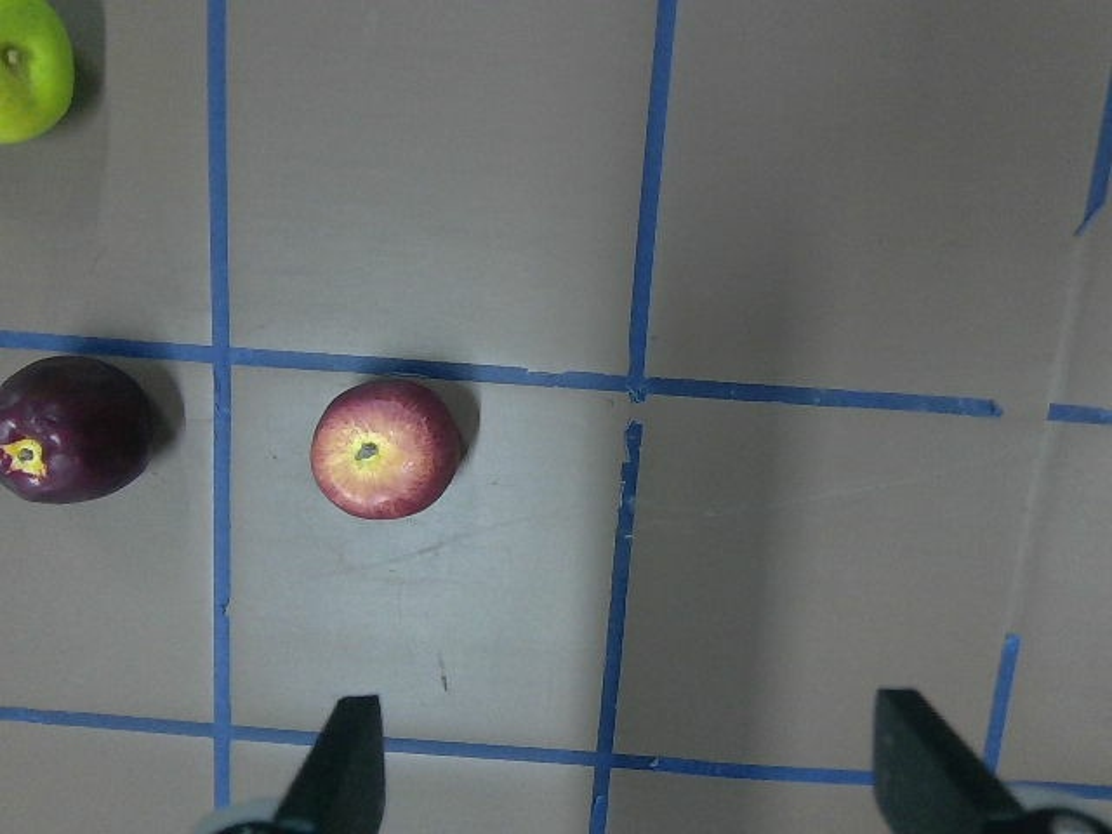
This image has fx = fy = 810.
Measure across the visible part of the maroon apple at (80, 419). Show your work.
Physical span ~ 7.9 cm
Edge pixels: (80, 357), (80, 501)
Span in the image = 501 - 357 = 144 px
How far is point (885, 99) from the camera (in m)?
0.431
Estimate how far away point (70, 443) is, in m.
0.402
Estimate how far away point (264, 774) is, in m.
0.510
